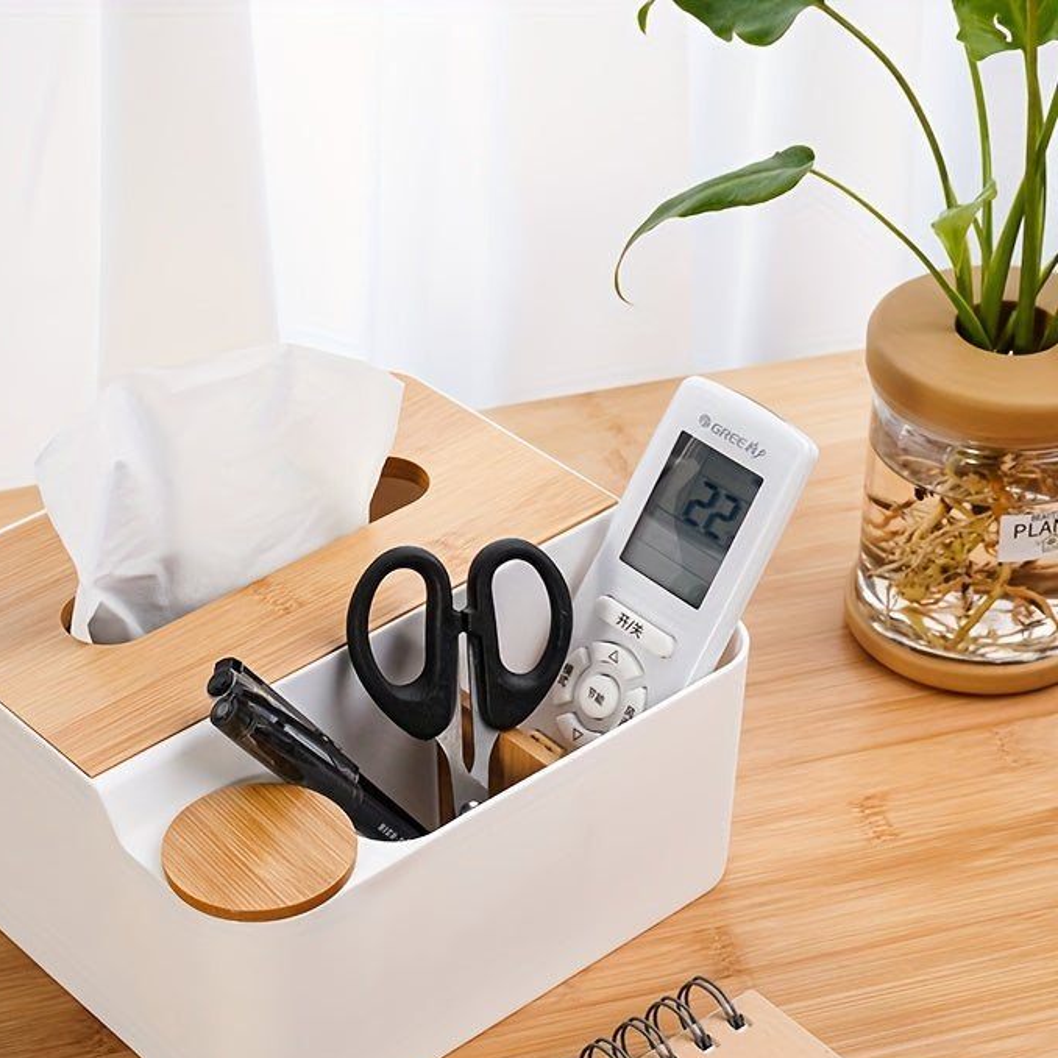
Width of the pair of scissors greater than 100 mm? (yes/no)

no

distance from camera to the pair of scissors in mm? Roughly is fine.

Approximately 973 mm.

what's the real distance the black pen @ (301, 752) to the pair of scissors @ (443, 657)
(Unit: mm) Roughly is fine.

Just about 70 mm.

